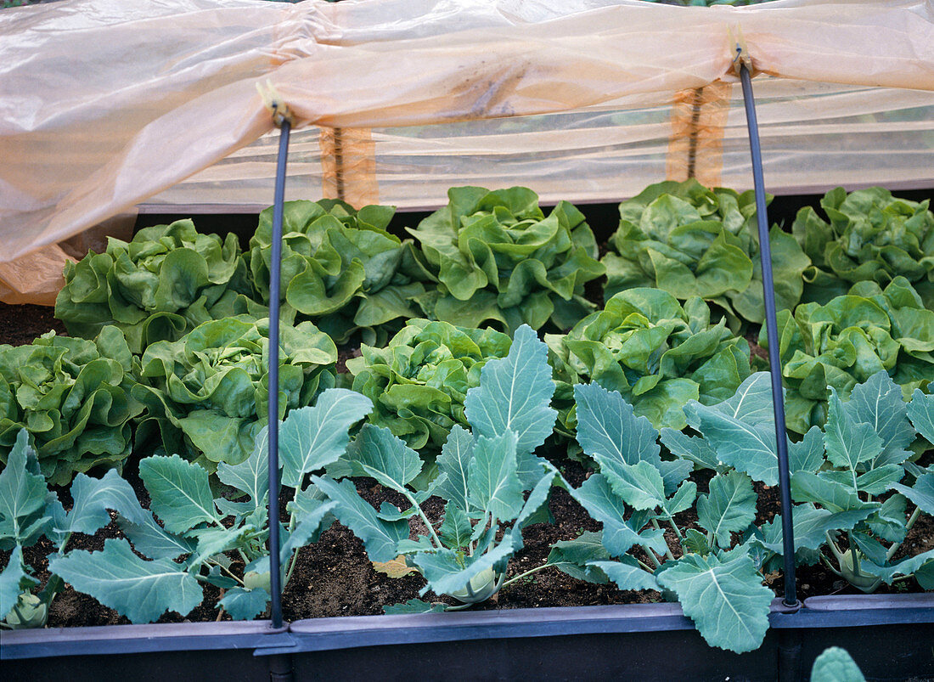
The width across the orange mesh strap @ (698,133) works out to 0.09m.
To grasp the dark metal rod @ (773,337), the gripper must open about 0.01m.
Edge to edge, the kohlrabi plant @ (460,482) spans 0.33m.
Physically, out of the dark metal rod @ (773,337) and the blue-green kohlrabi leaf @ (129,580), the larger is the dark metal rod.
